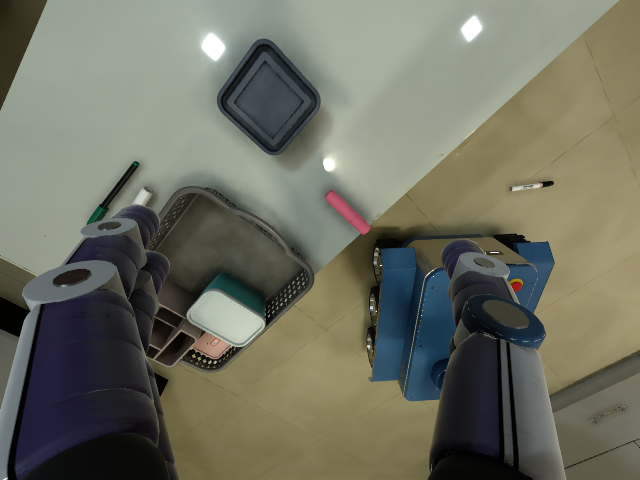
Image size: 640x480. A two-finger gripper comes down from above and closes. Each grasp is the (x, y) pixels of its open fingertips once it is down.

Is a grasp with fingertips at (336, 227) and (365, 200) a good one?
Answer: Yes

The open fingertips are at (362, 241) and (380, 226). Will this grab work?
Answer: No

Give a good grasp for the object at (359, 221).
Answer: [[338, 218], [356, 201]]

